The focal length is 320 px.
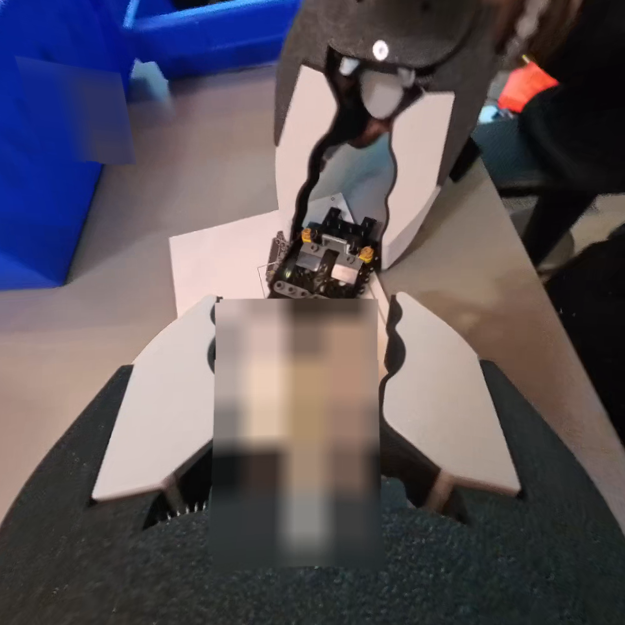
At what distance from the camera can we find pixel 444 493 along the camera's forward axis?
0.062 m

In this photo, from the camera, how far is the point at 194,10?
0.853ft

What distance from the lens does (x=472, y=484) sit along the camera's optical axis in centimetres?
6.0

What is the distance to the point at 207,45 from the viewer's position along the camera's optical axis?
27.8cm

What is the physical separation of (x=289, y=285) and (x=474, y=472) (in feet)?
0.484

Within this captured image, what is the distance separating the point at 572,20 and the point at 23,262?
363mm

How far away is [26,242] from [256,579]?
23.2 cm

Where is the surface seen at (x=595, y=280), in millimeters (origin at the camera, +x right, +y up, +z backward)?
(224, 25, -255)

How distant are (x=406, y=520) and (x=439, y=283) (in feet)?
0.549

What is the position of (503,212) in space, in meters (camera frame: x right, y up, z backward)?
(0.128, 0.067, -0.216)

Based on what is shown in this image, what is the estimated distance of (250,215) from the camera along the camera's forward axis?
0.763 ft

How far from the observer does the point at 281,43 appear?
0.952 feet

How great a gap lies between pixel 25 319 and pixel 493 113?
1.558 meters

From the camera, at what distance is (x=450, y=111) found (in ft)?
0.501

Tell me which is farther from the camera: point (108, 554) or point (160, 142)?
point (160, 142)

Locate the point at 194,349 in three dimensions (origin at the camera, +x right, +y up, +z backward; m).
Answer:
(-0.035, -0.011, -0.094)

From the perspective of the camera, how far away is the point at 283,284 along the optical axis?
7.64 inches

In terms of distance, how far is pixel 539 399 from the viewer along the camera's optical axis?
0.540 ft

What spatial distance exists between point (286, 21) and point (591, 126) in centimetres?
26.9
